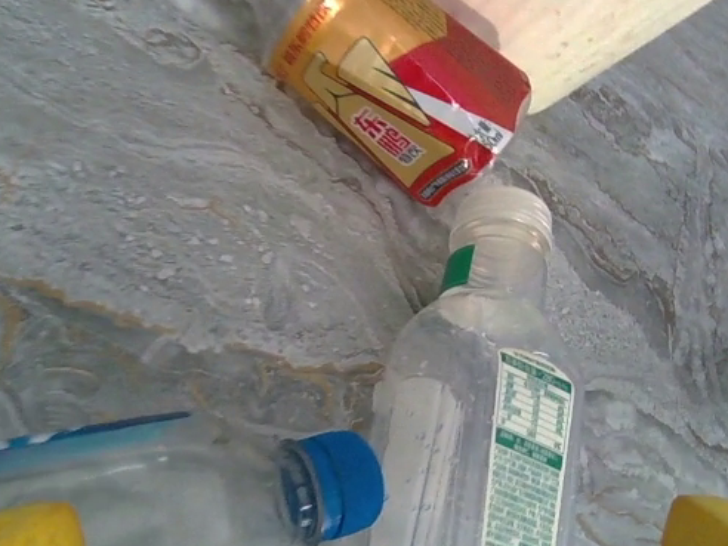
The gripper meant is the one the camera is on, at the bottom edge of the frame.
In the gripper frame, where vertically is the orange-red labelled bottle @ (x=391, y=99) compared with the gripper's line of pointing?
5.1 centimeters up
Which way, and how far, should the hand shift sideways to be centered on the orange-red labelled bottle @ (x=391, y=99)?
0.8 centimeters right
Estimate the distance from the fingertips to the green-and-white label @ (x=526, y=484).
9.0 centimeters
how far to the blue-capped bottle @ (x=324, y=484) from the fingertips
6.8 centimeters
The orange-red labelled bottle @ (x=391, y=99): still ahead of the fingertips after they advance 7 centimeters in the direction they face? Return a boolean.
true
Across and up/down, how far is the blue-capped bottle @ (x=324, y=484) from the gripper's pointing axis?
1.2 centimeters left, 3.9 centimeters down
